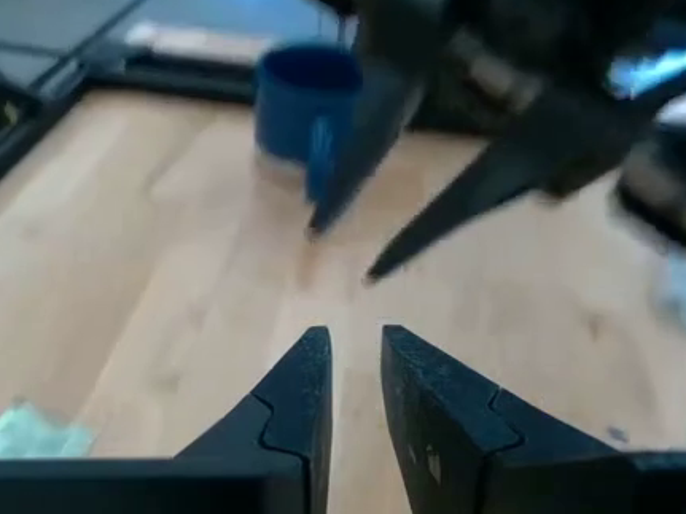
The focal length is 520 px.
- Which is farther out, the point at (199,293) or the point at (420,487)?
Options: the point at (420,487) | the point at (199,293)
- the point at (199,293)
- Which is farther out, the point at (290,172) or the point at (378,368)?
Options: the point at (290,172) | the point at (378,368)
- the point at (290,172)
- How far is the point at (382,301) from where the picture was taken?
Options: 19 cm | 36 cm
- 36 cm
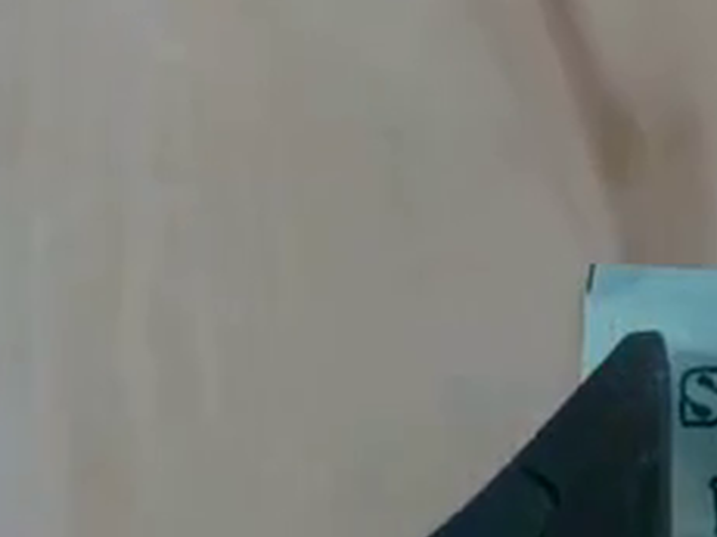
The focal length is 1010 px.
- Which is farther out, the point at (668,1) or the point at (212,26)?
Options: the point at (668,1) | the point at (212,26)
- the point at (212,26)
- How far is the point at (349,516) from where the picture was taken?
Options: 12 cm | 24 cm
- 12 cm
